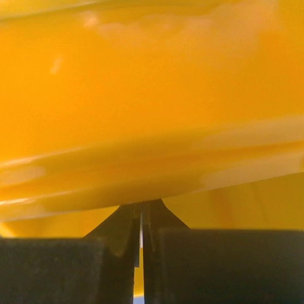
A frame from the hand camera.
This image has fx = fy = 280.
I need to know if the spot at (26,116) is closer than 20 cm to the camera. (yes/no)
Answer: Yes
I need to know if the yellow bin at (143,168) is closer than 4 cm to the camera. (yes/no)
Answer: No
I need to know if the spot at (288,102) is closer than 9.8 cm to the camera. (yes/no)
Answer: Yes
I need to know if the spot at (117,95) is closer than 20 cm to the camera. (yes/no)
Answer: Yes
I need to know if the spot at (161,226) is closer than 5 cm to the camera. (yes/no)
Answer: No
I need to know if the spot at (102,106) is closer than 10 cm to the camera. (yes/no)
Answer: Yes
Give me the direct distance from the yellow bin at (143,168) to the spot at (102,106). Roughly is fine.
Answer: ~2 cm
